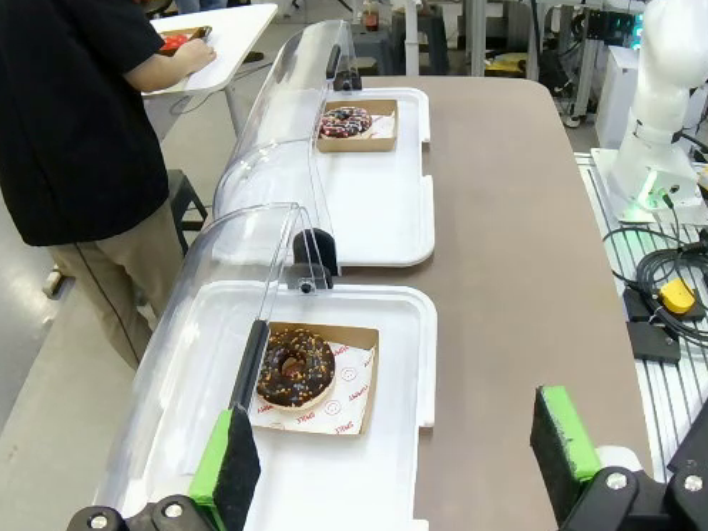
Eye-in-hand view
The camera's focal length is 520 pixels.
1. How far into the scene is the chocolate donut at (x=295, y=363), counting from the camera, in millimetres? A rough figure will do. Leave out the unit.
551
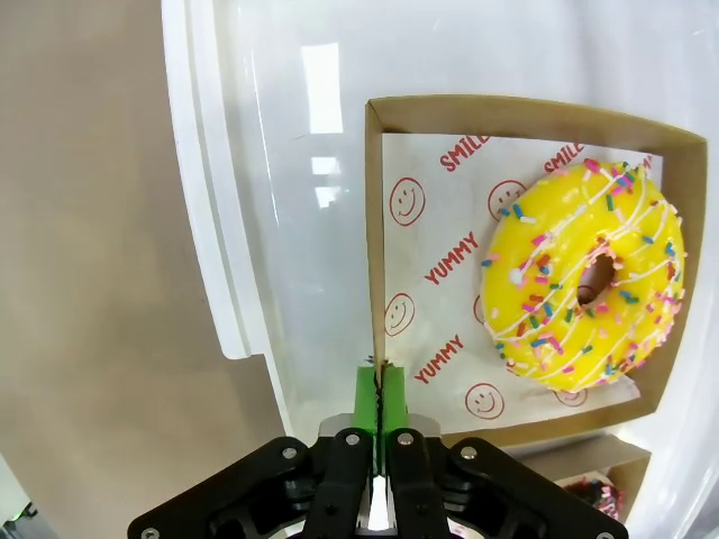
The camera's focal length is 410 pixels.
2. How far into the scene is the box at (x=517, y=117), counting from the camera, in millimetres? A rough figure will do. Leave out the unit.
129
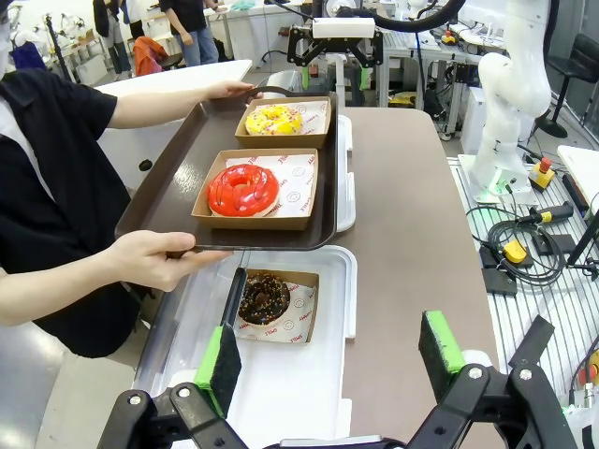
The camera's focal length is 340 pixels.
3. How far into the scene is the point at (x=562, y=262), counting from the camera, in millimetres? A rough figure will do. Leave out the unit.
695
